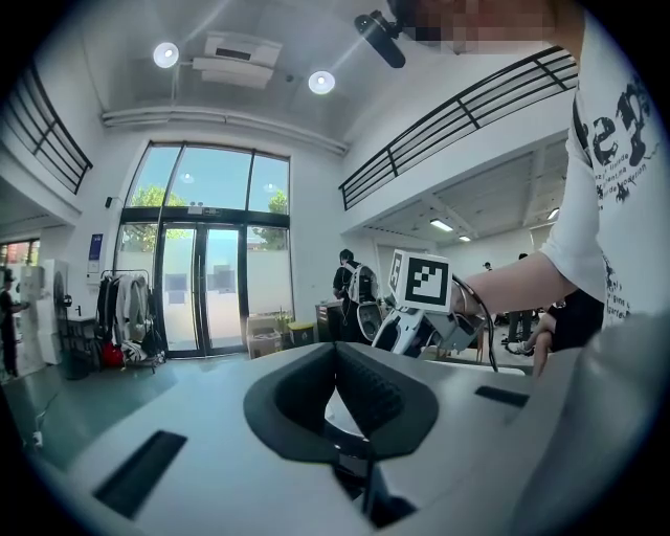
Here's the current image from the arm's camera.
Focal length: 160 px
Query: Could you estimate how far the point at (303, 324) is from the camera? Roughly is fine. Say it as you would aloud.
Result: two hundred eighty-eight centimetres
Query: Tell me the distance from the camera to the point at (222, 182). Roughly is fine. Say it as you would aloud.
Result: two hundred eighty-nine centimetres
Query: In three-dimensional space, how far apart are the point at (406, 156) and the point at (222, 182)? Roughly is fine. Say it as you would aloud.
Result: three hundred ninety-two centimetres
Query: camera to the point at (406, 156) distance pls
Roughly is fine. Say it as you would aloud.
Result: two hundred fifty-two centimetres
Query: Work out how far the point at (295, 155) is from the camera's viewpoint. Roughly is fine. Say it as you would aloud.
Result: three hundred seventy-six centimetres
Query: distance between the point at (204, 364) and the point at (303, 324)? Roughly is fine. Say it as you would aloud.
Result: one hundred ninety-two centimetres
